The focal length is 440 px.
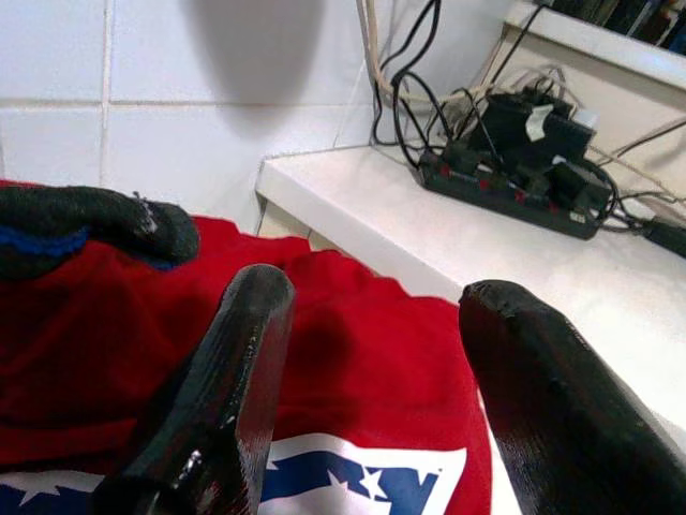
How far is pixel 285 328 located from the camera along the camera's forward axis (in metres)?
0.092

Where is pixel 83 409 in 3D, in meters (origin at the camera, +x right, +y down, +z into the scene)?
(-0.073, 0.045, 0.124)

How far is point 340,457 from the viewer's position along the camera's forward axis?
13.2 cm

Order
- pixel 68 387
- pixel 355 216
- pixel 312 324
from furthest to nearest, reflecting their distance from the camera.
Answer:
1. pixel 355 216
2. pixel 312 324
3. pixel 68 387

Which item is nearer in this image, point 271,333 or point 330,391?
point 271,333

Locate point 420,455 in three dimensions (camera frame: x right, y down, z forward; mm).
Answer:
(28, 68, 142)

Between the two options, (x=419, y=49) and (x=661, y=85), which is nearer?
(x=419, y=49)

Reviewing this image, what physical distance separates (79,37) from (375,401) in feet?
0.798

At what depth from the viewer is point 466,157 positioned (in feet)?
1.695

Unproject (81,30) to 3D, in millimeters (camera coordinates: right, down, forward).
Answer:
(-138, -119, 235)

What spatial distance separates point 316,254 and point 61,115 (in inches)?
6.82

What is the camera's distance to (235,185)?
1.351 ft

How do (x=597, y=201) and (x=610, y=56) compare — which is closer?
(x=597, y=201)

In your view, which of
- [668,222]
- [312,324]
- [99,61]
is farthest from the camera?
[668,222]

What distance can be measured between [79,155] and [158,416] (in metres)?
0.268

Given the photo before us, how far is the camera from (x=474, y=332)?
94 millimetres

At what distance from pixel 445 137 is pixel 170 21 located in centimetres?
54.5

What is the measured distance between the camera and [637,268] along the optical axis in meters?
0.547

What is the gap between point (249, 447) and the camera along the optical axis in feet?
0.209

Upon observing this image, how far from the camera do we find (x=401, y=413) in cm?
14.9

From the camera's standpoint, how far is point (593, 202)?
1.809 ft

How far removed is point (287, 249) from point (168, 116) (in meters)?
0.146

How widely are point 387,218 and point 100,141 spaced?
0.238 meters
